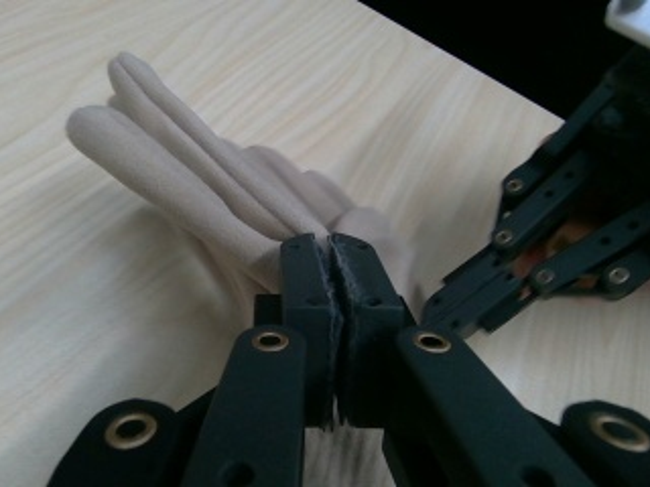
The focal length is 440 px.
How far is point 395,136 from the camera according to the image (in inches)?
11.29

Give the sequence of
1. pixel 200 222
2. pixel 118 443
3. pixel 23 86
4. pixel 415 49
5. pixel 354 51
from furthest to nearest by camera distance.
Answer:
pixel 415 49, pixel 354 51, pixel 23 86, pixel 200 222, pixel 118 443

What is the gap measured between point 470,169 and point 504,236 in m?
0.122

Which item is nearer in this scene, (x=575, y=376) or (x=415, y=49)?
(x=575, y=376)

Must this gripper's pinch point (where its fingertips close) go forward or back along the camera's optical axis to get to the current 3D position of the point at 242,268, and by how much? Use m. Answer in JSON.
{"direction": "forward", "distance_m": 0.023}

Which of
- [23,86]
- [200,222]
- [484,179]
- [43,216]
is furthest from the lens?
[484,179]

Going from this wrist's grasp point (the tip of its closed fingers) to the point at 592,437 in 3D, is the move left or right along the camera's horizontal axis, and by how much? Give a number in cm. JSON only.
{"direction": "right", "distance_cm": 3.4}

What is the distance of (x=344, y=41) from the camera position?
33.6cm

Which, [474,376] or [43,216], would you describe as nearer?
[474,376]

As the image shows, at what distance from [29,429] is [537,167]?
0.208 metres

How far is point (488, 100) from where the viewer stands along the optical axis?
0.354 m

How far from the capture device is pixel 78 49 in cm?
23.3

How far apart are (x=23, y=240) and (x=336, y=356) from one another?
145mm

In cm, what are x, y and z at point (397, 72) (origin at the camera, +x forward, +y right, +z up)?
(33.5, 5.3, 12.8)

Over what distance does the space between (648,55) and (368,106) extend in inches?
6.43

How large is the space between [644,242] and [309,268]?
132mm

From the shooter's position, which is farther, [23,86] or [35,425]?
[23,86]

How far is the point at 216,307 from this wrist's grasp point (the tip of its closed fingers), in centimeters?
7.7

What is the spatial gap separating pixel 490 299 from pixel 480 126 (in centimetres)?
19.3

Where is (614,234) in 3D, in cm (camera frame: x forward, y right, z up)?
(16.4, 10.1, 0.3)

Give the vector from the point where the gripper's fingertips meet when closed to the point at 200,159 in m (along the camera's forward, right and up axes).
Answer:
(0.027, -0.040, 0.035)

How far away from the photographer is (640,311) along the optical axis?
0.265 meters

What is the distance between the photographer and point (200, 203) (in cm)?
12.7

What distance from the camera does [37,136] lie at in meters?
0.191

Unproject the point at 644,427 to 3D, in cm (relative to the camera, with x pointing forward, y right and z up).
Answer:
(6.0, 4.1, -2.4)

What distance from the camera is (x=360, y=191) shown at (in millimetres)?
246

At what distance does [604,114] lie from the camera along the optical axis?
0.177 meters
